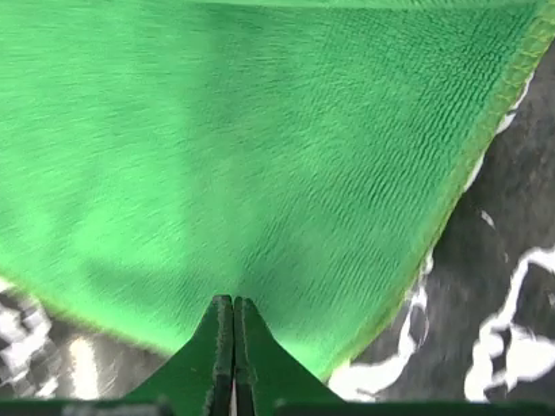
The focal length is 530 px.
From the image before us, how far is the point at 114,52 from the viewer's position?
0.459 feet

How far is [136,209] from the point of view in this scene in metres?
0.155

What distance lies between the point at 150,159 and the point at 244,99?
0.033 metres

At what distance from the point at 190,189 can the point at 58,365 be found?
0.098 meters

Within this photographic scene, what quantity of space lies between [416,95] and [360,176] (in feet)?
0.076

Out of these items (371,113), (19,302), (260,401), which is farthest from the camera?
(19,302)

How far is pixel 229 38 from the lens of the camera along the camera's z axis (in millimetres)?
132

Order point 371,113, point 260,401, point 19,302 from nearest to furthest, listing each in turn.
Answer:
1. point 260,401
2. point 371,113
3. point 19,302

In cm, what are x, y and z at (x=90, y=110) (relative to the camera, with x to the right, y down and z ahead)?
(-5.3, -2.7, 14.7)

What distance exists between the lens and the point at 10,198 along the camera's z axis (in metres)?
0.164

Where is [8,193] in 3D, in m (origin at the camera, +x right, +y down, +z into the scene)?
(-0.086, -0.005, 0.163)

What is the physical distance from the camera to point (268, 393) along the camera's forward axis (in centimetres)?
8.1

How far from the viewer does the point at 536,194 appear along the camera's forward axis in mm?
134

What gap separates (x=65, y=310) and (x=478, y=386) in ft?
0.442

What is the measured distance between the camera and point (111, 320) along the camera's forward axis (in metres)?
0.172

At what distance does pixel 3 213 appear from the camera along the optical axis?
0.166m

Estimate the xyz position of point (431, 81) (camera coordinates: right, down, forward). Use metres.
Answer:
(0.035, -0.029, 0.126)

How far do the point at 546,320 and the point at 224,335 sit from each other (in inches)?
3.56

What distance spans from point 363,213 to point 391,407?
0.106 meters

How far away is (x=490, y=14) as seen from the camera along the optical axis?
11.8cm

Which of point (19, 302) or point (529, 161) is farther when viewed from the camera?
point (19, 302)

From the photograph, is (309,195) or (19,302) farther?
(19,302)

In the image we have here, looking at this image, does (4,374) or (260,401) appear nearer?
(260,401)
